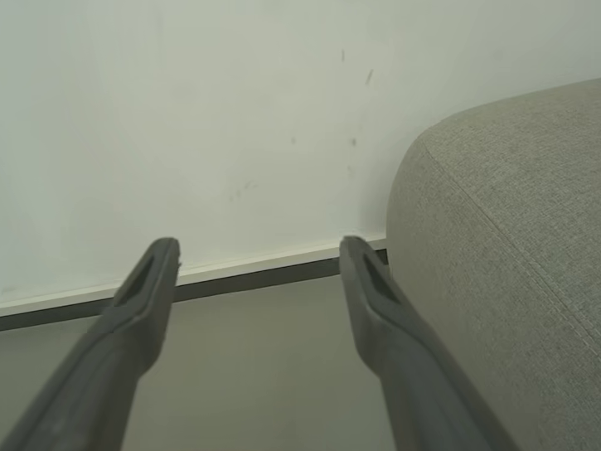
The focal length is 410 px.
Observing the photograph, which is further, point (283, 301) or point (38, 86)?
point (283, 301)

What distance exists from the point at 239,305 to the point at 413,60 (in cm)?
48.8

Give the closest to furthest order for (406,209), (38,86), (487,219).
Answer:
(487,219) < (406,209) < (38,86)

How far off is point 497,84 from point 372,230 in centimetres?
28.3

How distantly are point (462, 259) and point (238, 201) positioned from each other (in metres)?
0.40

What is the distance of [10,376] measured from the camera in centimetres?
67.2

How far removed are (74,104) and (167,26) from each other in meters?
0.18

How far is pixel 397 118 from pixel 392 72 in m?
0.07

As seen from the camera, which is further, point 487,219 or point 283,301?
point 283,301

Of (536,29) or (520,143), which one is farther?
(536,29)

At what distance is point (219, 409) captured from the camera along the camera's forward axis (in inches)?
22.39

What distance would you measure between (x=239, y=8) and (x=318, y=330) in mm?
482

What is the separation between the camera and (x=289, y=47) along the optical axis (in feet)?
1.76

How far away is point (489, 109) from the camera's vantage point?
0.44 meters

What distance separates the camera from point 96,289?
2.390 ft

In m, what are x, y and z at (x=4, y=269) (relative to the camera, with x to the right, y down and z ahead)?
(-0.544, 0.081, 0.694)

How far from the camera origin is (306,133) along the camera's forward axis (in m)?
0.60

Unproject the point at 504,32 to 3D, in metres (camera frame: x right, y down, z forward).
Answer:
(0.268, -0.254, 0.546)

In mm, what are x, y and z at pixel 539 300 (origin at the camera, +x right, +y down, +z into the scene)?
(155, 49, 267)

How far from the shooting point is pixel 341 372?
1.925 ft

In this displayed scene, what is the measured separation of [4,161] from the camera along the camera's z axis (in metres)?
0.58

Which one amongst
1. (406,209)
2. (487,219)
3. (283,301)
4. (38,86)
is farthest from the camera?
(283,301)

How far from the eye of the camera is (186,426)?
555mm
